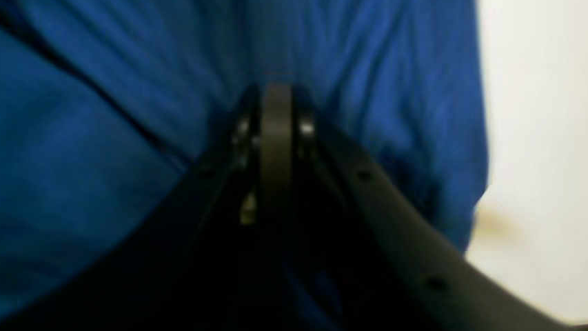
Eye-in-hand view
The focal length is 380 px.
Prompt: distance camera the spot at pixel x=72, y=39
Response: Approximately 10.6cm.

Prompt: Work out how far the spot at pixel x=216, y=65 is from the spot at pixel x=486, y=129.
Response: Close to 8.9cm.

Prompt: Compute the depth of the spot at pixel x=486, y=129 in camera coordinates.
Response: 12.4cm, roughly.

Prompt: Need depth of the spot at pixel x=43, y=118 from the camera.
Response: Approximately 11.2cm.

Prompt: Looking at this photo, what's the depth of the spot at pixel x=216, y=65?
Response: The spot at pixel x=216, y=65 sits about 11.6cm away.

